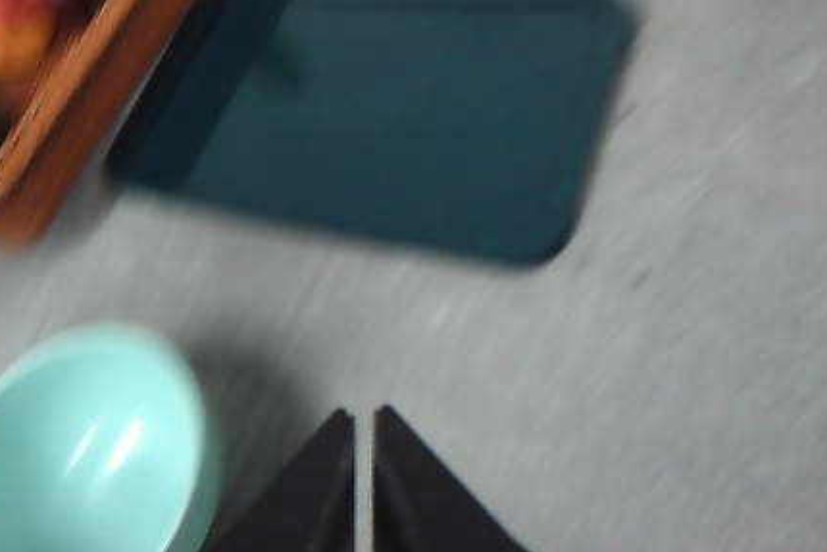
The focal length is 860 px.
[request] To put the bowl at (77, 489) at the image centre by turning the camera, should the camera turn right or left?
A. right
B. left
[reply] B
[request] Is the bowl at (77, 489) neither left of the centre nor in the exact middle of the photo?
A. no
B. yes
[reply] A
